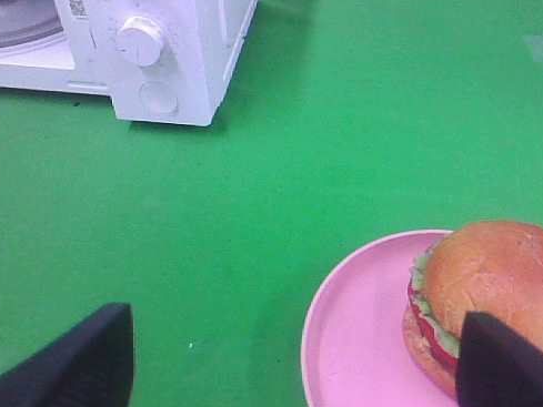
Comparing the pink plate seen at (358,388) and the burger seen at (502,283), the more distant object is the pink plate.
From where the picture was taken, the surface at (376,280) is about four hundred thirty-three millimetres away.
Looking through the camera, the surface at (392,210) is about four hundred eighty-five millimetres away.
Measured point to point, the pink plate seen at (358,388) and the surface at (376,280) are ninety millimetres apart.
The distance from the camera to the surface at (10,355) is four hundred six millimetres.
Looking at the surface at (137,344) and the surface at (76,399), what sits nearer the lens is the surface at (76,399).
The distance from the camera to the surface at (100,329) is one hundred one millimetres.
